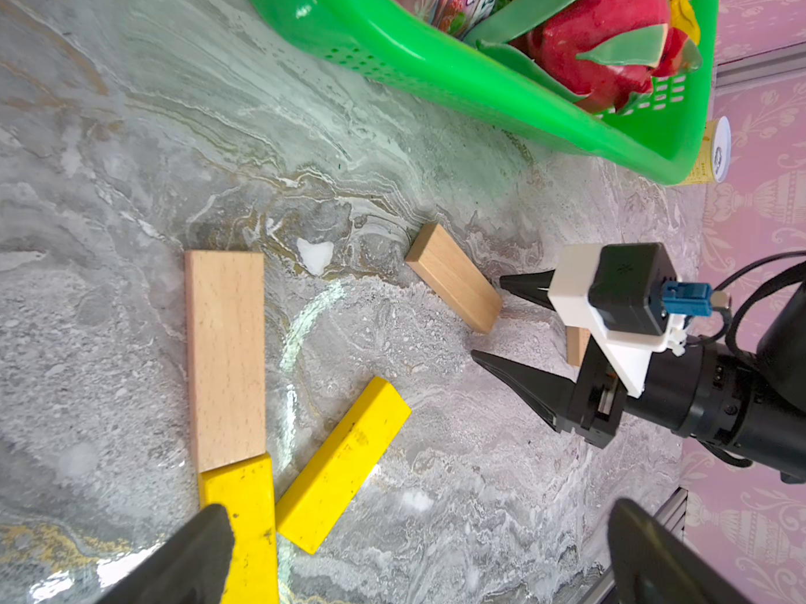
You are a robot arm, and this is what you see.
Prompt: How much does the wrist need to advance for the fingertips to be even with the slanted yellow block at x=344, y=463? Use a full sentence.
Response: The forward distance from the fingertips along the gripper's pointing direction to the slanted yellow block at x=344, y=463 is 9.2 centimetres.

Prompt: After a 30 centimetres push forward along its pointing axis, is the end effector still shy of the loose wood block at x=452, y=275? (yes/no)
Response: No

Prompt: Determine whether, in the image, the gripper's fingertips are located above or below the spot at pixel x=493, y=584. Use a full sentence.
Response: In the image, the gripper's fingertips are above the spot at pixel x=493, y=584.

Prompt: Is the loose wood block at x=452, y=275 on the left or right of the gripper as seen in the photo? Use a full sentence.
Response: Measured against the claw, the loose wood block at x=452, y=275 lies right.

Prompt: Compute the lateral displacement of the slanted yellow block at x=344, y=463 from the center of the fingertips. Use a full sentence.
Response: Lining my fingers up with the slanted yellow block at x=344, y=463 takes a sideways move of 4.2 centimetres to the left.

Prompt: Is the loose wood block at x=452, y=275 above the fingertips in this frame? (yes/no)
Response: Yes.

